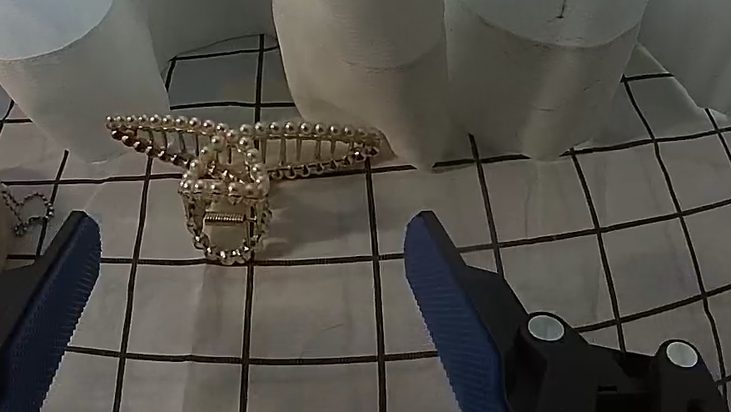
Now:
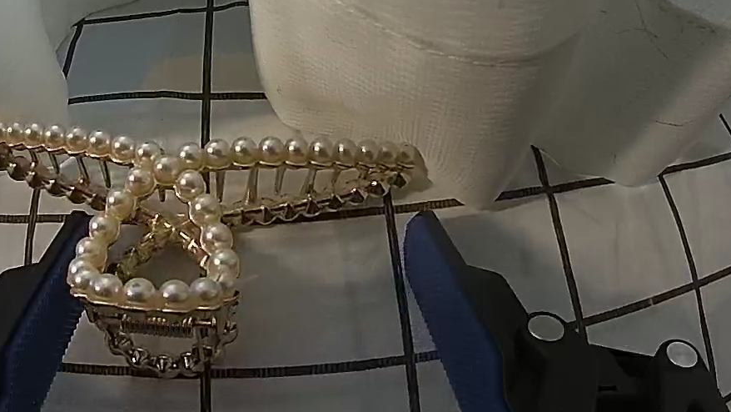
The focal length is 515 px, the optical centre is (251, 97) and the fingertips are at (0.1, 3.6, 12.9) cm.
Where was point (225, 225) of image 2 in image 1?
[267, 176]
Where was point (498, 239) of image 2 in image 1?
[438, 192]
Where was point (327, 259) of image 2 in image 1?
[327, 198]
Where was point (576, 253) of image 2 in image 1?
[496, 205]
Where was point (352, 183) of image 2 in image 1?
[342, 153]
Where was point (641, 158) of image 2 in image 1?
[534, 135]
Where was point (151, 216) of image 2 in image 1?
[222, 171]
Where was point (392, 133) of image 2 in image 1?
[364, 121]
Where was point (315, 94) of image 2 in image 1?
[318, 100]
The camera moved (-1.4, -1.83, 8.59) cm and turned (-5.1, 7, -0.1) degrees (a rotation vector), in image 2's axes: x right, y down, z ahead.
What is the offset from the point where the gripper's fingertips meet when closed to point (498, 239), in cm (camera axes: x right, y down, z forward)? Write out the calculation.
Match in image 1: (438, 192)
Lens distortion: too large to triangulate
Estimated depth ~ 12.1 cm
Right of the camera ~ 6.5 cm
Down from the camera ~ 3.7 cm
From the fingertips = (right, down, depth) - fingertips = (6.5, 3.7, 12.1) - (0.1, 3.6, 12.9) = (6.4, 0.1, -0.8) cm
Would the fingertips close on that exact spot? no
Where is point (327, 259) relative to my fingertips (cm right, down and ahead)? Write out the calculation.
Match in image 1: (327, 198)
Lens distortion: small
Without the rotation = (327, 198) rotated by (5.1, -7, 0.1) degrees = (263, 150)
Disparity in y = 150 - 259 = -109 px
Pixels from centre = 150 - 97 = 53 px
Depth = (focal length * move down - pixels from centre * move ahead) / disparity = (515 * (-1.83) - 53 * 8.59) / (-109) = (-942.45 - 455.27) / (-109) = -1397.72 / (-109) = 12.8 cm
Right of the camera ~ 2.0 cm
Down from the camera ~ 4.2 cm
From the fingertips = (right, down, depth) - fingertips = (2.0, 4.2, 12.8) - (0.1, 3.6, 12.9) = (1.9, 0.6, -0.1) cm
Would the fingertips close on that exact spot? yes
